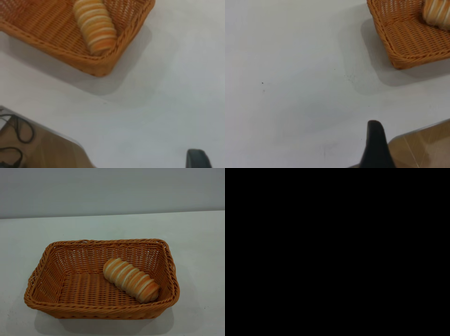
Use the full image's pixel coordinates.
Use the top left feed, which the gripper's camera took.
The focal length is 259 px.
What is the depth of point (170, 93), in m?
0.490
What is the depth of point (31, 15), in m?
0.545
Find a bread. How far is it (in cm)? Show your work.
Position in the image: (94, 24)
Endpoints: (80, 30), (110, 17)
Size in the image = sqrt((110 - 80)^2 + (30 - 17)^2) = 33 px
Actual size: about 6.1 cm
Distance from the camera = focal length * actual size / size in the image = 259 * 6.1 / 33 = 47.9 cm
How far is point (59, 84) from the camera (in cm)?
48.4
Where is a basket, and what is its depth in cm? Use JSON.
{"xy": [64, 37], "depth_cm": 52.3}
